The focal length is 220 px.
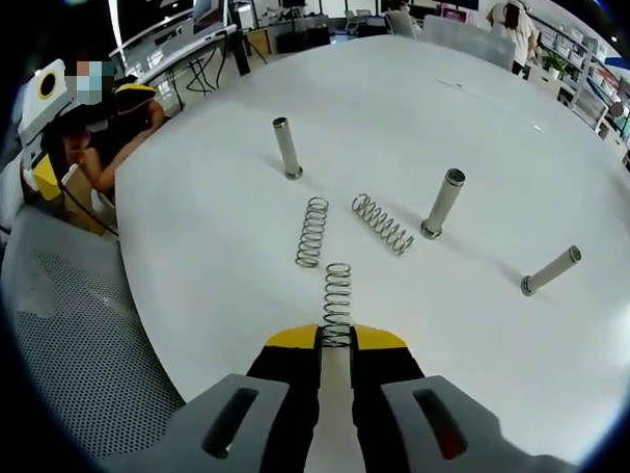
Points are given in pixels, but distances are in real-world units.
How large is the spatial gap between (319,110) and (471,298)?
0.275 meters

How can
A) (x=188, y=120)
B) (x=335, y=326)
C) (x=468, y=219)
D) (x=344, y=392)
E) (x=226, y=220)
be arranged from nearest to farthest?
(x=344, y=392)
(x=335, y=326)
(x=468, y=219)
(x=226, y=220)
(x=188, y=120)

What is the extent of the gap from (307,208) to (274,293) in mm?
71

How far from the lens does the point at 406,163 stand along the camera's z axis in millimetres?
186

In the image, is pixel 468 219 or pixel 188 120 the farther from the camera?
pixel 188 120

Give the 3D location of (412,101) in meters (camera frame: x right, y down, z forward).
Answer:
(0.140, -0.198, 0.255)

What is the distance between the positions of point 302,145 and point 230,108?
214 mm

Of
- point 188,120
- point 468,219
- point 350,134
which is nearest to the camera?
point 468,219

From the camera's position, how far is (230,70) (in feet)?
10.190

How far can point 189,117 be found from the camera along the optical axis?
0.355 m

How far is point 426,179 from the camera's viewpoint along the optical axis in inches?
6.80

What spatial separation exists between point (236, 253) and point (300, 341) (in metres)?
0.098

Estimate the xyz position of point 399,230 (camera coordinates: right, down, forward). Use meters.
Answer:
(0.061, -0.004, 0.151)

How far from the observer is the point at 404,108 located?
0.801 ft

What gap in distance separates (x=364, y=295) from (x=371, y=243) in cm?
3.8

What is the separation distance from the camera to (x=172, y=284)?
0.158m

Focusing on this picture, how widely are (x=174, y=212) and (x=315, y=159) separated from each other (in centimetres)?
16.0

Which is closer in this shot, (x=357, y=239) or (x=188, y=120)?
(x=357, y=239)

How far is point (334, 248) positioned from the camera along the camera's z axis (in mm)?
152

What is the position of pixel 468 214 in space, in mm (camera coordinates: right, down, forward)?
(125, -17, 147)

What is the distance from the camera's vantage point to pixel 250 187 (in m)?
0.199

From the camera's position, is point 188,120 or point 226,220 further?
point 188,120

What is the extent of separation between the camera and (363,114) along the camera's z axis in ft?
0.793
